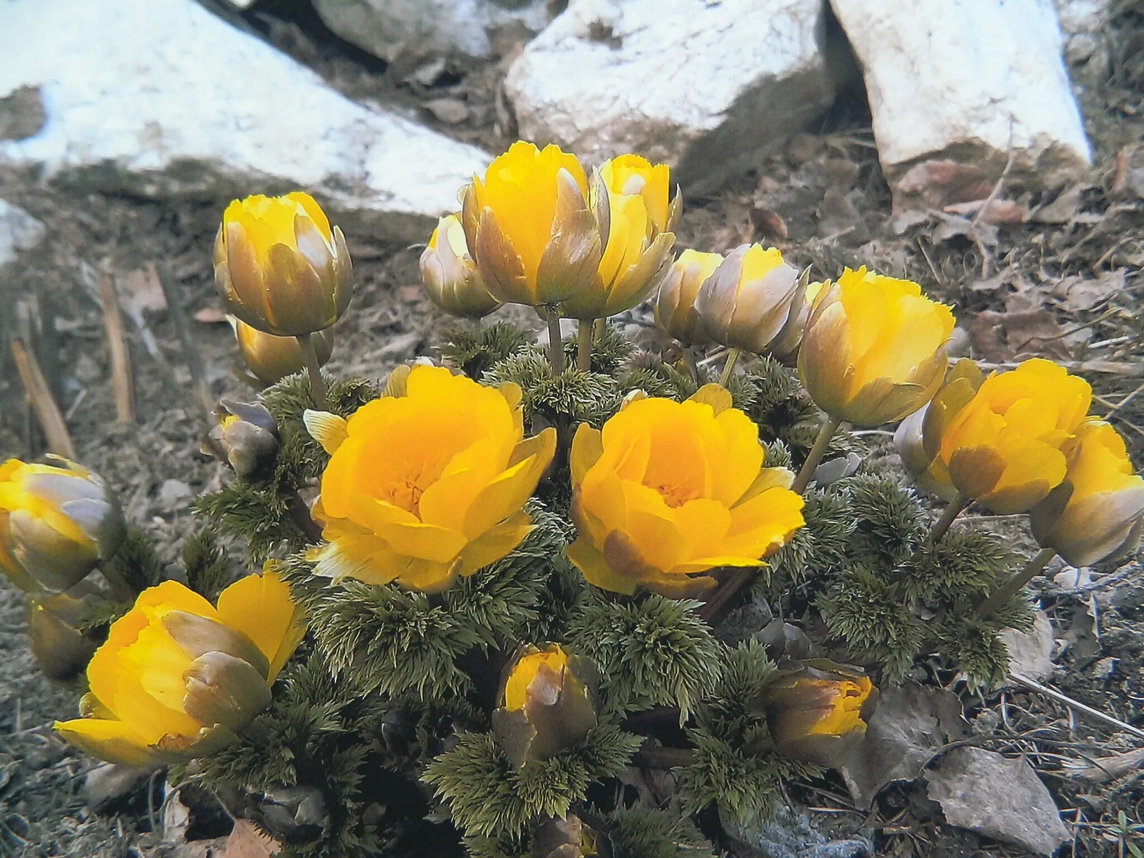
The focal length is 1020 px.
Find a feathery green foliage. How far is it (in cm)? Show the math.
Pixel: (528, 785)
Edges: (438, 796), (639, 744)
Span in the image = sqrt((639 - 438)^2 + (796 - 744)^2) = 208 px
Actual span: about 3.3 cm
Distance from the camera = focal length * actual span / span in the image = 1020 * 3.3 / 208 = 16.2 cm
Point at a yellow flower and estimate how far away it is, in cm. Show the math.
Pixel: (427, 481)
Edges: (313, 556), (520, 416)
Span in the image = sqrt((520 - 313)^2 + (556 - 416)^2) = 250 px
Actual span: about 3.6 cm
Distance from the camera = focal length * actual span / span in the image = 1020 * 3.6 / 250 = 14.7 cm
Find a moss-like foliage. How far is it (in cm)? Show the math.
Pixel: (428, 624)
Edges: (318, 649), (544, 587)
Span in the image = sqrt((544 - 318)^2 + (649 - 587)^2) = 234 px
Actual span: about 3.8 cm
Distance from the camera = focal length * actual span / span in the image = 1020 * 3.8 / 234 = 16.6 cm
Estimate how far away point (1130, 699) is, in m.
0.24
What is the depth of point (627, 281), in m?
0.18
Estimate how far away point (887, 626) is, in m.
0.19
